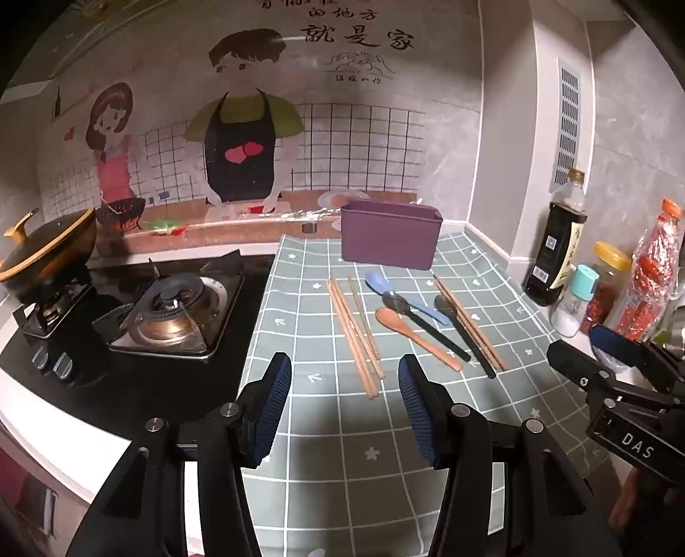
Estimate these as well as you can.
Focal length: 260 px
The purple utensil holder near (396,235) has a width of 17.7 centimetres.
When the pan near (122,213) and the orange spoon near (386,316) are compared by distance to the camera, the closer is the orange spoon.
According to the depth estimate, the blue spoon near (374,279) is 42.8 centimetres from the camera.
